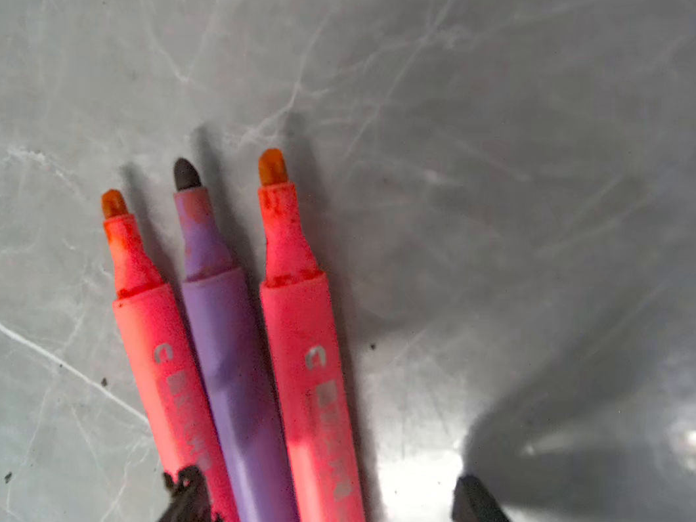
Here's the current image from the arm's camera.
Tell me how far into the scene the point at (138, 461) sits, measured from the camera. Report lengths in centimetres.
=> It's 15.0 centimetres away.
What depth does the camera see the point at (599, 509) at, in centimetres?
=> It's about 9.5 centimetres away.
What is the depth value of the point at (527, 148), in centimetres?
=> Maybe 8.4 centimetres.
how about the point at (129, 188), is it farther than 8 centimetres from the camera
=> yes
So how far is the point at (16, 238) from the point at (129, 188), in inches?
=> Around 2.4 inches.
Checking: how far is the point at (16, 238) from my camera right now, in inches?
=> Estimated at 5.8 inches.
